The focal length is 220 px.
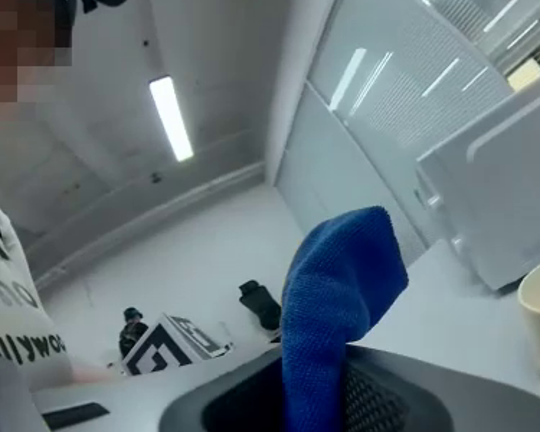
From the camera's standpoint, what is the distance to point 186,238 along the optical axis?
3.641 meters

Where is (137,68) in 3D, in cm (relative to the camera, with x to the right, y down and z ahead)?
(-156.0, -168.0, 216.0)

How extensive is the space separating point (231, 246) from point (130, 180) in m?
2.095

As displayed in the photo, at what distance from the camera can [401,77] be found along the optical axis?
1054mm

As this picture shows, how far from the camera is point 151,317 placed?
3.238 metres

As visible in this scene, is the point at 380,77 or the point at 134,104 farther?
the point at 134,104

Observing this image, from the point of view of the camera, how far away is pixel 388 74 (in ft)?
3.676

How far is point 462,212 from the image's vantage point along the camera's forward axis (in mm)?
225

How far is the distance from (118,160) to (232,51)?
2.272 m

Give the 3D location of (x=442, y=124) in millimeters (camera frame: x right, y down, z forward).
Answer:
(932, -540, 942)

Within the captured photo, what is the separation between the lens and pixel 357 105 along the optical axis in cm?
146.7

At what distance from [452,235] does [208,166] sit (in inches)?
160.68

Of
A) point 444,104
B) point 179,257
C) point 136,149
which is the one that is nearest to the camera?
point 444,104

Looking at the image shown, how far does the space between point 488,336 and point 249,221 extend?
359.2 cm

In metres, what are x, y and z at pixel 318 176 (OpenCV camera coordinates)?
(0.539, -0.450, 2.388)

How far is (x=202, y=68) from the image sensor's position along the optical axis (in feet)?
8.114

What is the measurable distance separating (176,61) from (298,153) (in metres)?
1.812

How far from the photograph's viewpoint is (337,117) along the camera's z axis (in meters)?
1.722

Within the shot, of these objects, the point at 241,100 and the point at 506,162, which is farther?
the point at 241,100

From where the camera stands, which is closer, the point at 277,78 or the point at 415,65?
the point at 415,65

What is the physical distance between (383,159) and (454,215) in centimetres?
142.1

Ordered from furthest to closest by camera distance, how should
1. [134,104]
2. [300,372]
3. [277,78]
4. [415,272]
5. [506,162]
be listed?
1. [134,104]
2. [277,78]
3. [415,272]
4. [506,162]
5. [300,372]

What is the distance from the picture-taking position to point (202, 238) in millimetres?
3640
